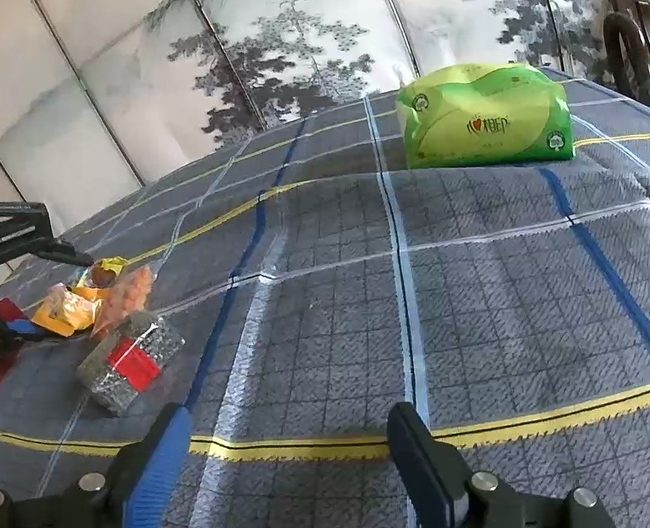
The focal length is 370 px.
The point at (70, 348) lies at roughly 25.3 cm from the camera.
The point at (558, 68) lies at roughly 88.2 cm from the camera.
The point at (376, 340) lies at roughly 15.6 cm from the camera.
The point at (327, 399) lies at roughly 13.9 cm from the camera.
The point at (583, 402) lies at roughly 10.0 cm from the camera.
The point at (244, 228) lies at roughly 29.5 cm from the camera.
